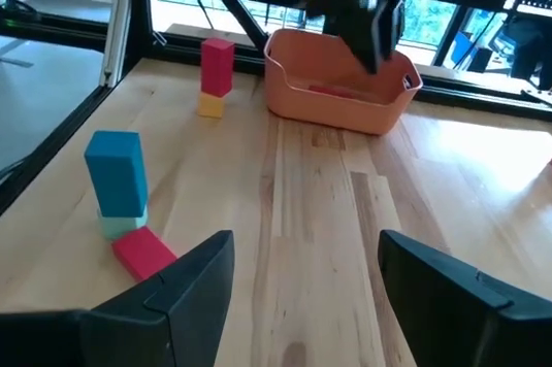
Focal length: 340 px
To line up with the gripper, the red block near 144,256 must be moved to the right in this image.
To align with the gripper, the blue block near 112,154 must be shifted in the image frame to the right.
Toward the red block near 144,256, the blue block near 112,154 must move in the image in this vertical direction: down.
